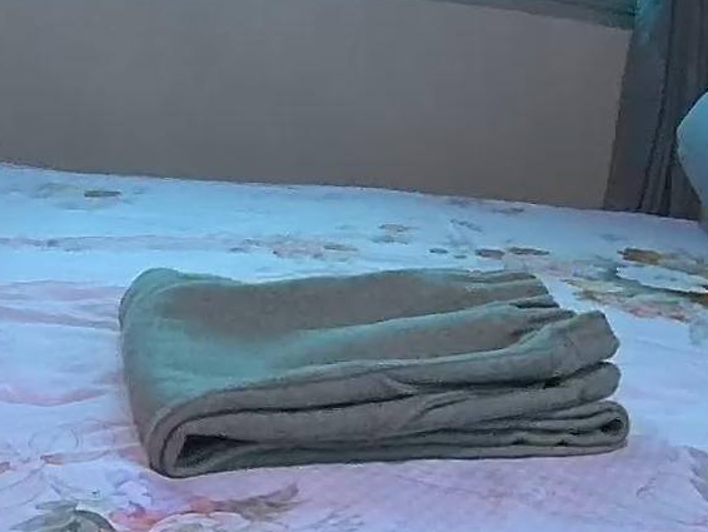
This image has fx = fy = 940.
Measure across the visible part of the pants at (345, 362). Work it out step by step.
Real size ≈ 30.6 cm
Opposite edges: (123, 375), (617, 347)
Size in pixels = √((617 - 123)² + (375 - 347)²) = 495 px
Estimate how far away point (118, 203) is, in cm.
121.5
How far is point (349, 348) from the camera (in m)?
0.562
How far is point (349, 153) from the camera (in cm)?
192.3
